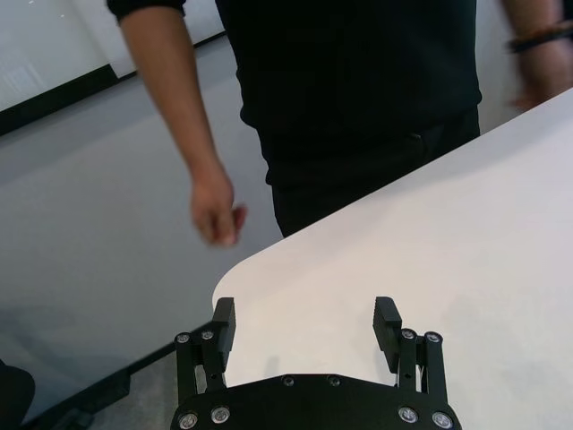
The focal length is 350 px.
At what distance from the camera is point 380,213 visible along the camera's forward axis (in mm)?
376

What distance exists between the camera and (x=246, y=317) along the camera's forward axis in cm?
32.0

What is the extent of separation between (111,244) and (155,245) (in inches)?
5.86

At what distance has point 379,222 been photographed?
1.197 feet

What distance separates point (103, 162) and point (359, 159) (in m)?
0.937

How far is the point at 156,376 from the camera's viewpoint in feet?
4.642

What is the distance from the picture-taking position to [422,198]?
1.218ft

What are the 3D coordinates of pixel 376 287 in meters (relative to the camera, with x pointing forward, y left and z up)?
(0.290, -0.078, -0.056)

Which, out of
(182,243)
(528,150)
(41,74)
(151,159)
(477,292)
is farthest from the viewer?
(182,243)

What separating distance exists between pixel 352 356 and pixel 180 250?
1.187 metres

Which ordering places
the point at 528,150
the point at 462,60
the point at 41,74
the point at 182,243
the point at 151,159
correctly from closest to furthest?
the point at 528,150 → the point at 462,60 → the point at 41,74 → the point at 151,159 → the point at 182,243

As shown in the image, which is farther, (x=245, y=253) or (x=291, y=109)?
(x=245, y=253)

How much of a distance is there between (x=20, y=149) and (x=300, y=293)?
1.107m

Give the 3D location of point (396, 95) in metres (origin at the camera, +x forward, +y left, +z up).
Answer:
(0.450, -0.146, 0.159)

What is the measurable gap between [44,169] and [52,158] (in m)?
0.046

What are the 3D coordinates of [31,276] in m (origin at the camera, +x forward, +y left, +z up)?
(1.203, 0.867, -0.199)

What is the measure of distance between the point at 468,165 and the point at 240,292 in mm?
286

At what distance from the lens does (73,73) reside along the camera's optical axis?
1.001 meters

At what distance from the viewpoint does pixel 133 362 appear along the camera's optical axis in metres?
1.482

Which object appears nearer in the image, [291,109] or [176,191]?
[291,109]

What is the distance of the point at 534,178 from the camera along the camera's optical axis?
32.7cm

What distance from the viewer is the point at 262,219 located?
140.8 cm

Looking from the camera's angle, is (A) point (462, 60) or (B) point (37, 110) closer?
(A) point (462, 60)
